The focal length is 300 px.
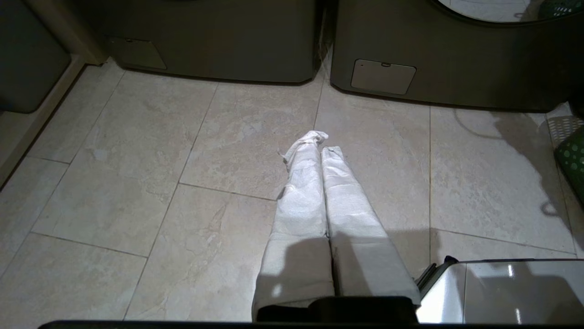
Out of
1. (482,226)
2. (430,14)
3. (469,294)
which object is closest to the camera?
(469,294)

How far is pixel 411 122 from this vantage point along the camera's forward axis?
913 mm

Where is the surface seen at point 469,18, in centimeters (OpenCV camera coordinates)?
(39.6, -33.3, 64.9)

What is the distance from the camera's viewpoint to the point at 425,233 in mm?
754

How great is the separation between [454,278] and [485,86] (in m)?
0.61

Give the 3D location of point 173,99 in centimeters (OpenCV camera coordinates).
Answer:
(-40.1, -23.2, 99.9)

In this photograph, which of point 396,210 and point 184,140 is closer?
point 396,210

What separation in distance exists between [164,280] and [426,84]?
2.915ft

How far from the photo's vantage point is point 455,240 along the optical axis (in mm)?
742

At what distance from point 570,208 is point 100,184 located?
4.267ft

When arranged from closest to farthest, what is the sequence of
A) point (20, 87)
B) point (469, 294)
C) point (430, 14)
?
point (469, 294), point (430, 14), point (20, 87)

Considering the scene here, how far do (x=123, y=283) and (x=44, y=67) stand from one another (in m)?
0.72

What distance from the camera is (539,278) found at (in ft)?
1.49

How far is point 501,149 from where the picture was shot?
0.85m

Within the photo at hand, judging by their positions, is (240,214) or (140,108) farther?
(140,108)

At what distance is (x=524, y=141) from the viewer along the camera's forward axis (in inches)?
33.83

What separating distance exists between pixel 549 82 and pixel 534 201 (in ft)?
1.05

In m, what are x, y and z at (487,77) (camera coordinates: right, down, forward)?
(0.531, -0.244, 0.790)

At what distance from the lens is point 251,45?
2.794ft

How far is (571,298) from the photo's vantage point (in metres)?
0.44

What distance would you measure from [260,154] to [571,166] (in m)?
0.84

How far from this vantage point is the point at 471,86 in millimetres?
830

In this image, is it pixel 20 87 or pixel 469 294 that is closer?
pixel 469 294
